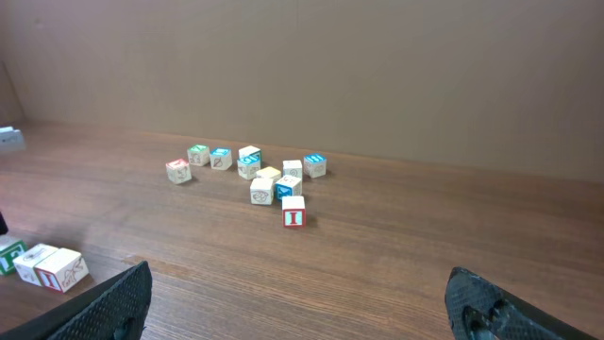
approach-axis distance from the gripper tips to the green-edged neighbour cube at column 13, row 246	0.20 meters
fingertips → the red-faced cube at column 293, row 208	0.31 meters
the green-edged neighbour cube at column 13, row 246 side-to-side offset from the gripper axis	left: 0.32 meters
